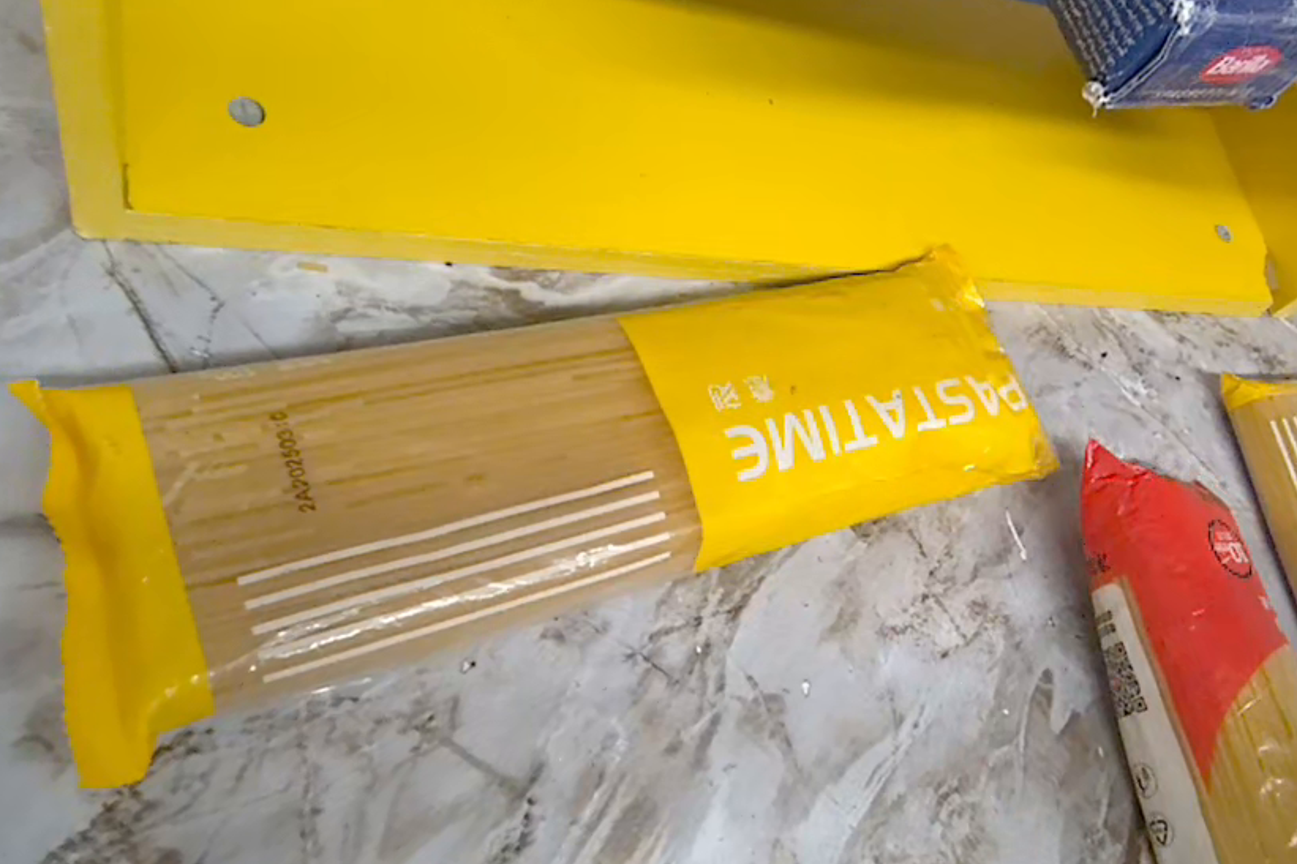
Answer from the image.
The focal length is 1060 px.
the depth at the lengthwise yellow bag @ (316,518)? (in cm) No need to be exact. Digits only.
26
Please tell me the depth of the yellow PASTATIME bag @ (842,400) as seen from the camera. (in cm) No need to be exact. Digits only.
34
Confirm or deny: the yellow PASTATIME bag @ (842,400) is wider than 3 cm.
Yes
